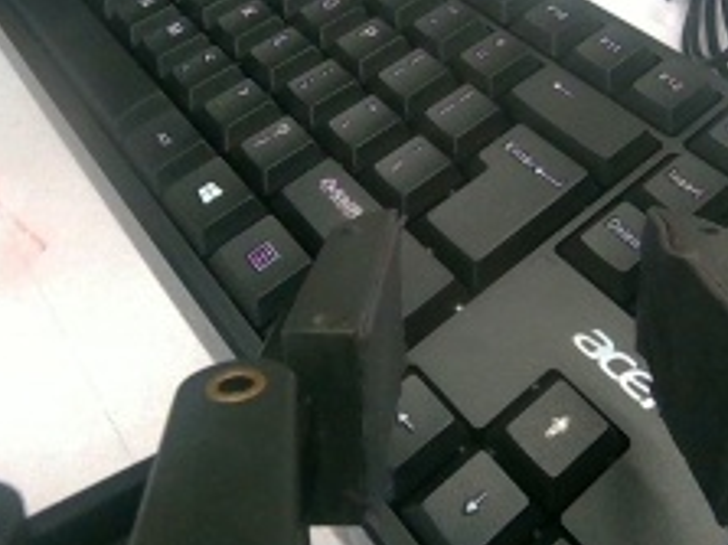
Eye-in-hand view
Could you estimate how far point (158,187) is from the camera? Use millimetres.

173 millimetres

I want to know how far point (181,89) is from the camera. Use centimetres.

19.1 centimetres

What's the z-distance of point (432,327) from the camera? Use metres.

0.141 metres

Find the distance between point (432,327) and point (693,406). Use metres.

0.065 metres

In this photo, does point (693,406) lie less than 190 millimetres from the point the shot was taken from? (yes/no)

yes

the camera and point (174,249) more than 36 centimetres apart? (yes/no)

no

